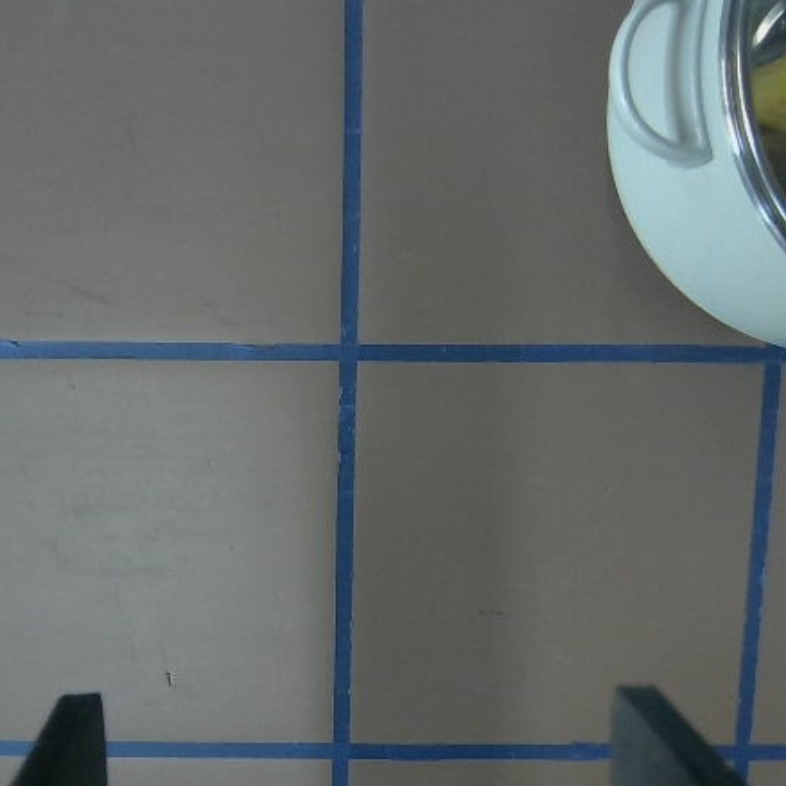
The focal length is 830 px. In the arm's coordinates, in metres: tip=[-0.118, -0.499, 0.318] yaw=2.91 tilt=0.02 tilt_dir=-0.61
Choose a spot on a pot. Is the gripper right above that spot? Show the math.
Pot: at (713, 230)
Spot straight below the gripper: (316, 457)
Error right in the image: about 0.171 m
Error up in the image: about 0.114 m
Image right, in the arm's axes = (cos(yaw), sin(yaw)) = (cos(2.91), sin(2.91)) = (-0.973, 0.230)
Image up, in the arm's axes = (-sin(yaw), cos(yaw)) = (-0.230, -0.973)
Move = error right * image right + error up * image up = 0.171 * (-0.973, 0.230) + 0.114 * (-0.230, -0.973) = (-0.193, -0.072) m
Target = tip + move = (-0.118, -0.499) + (-0.193, -0.072) = (-0.311, -0.571) m
Distance to move = sqrt((-0.193)^2 + (-0.072)^2) = 0.206 m
Lined up (within 0.02 m)? 0.206 >= 0.02, so no
